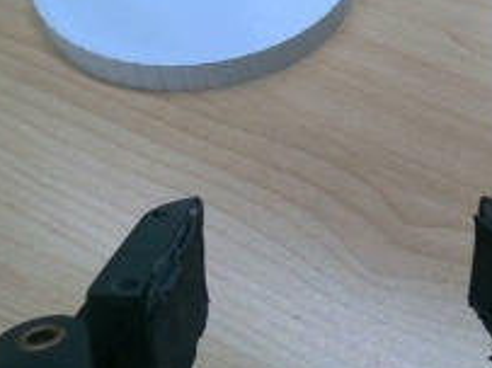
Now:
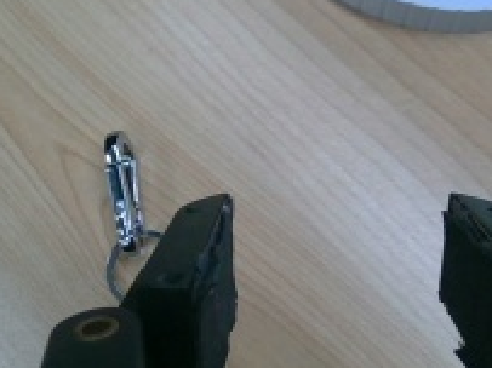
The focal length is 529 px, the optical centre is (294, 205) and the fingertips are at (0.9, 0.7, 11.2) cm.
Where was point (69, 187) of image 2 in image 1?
out of view
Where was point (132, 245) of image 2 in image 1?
out of view
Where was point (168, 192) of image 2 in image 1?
out of view
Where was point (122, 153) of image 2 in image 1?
out of view
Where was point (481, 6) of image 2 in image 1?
[246, 51]
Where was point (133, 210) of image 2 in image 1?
out of view
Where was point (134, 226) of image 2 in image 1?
out of view
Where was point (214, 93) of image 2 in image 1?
[8, 191]
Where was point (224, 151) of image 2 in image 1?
[22, 241]
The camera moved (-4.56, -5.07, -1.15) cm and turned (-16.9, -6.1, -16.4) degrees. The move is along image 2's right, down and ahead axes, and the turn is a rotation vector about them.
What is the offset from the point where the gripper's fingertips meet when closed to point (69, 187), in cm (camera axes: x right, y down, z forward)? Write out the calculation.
Same point in image 1: out of view, so can't triangulate
Estimated depth: about 21.1 cm
Right of the camera = (x - centre x) * depth / focal length = (69 - 294) * 21.1 / 529 = -9.0 cm
Down from the camera = (y - centre y) * depth / focal length = (187 - 205) * 21.1 / 529 = -0.7 cm
Offset = (right, down, depth) - fingertips = (-9.0, -0.7, 21.1) - (0.9, 0.7, 11.2) = (-9.9, -1.4, 9.9) cm
Is that point where the fingertips would close? no
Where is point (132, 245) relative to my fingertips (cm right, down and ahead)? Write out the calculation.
Same point in image 1: out of view, so can't triangulate
Estimated depth: about 19.7 cm
Right of the camera = (x - centre x) * depth / focal length = (132 - 294) * 19.7 / 529 = -6.0 cm
Down from the camera = (y - centre y) * depth / focal length = (245 - 205) * 19.7 / 529 = 1.5 cm
Offset = (right, down, depth) - fingertips = (-6.0, 1.5, 19.7) - (0.9, 0.7, 11.2) = (-6.9, 0.8, 8.5) cm
Is that point where the fingertips would close? no
